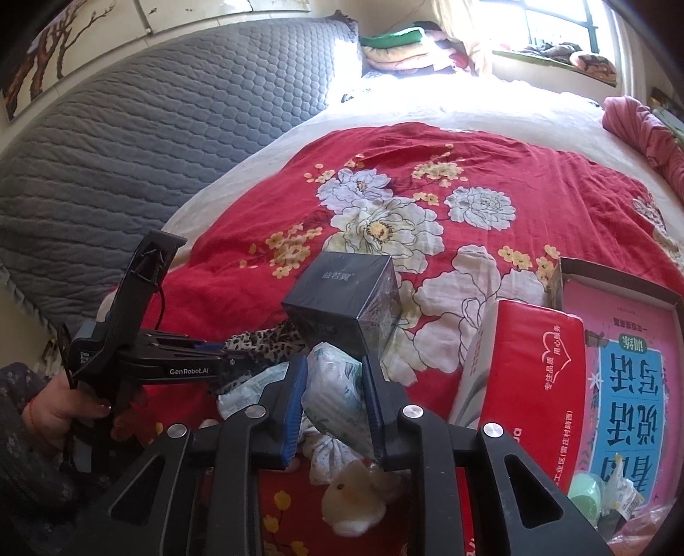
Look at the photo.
[request] Roughly how far is the soft white-and-green diaper pack near (x=338, y=394) from the grey quilted headboard near (x=150, y=150) in the actual scene?
[A] 76.1 centimetres [B] 164.1 centimetres
[reply] [A]
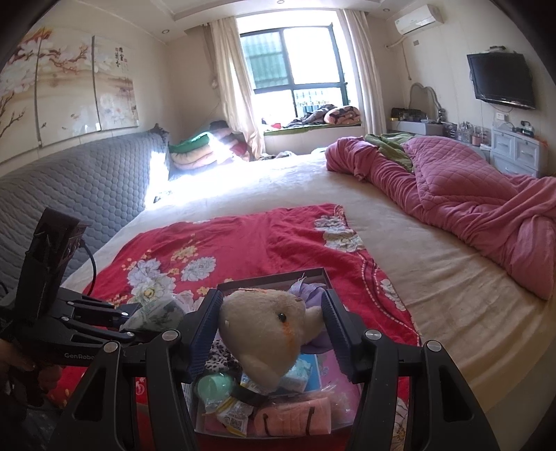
[request] Roughly how far is the wide bed near (x=399, y=250) from the plush toy near (x=267, y=329) in the actual scene?
[A] 47.9 centimetres [B] 96.9 centimetres
[reply] [A]
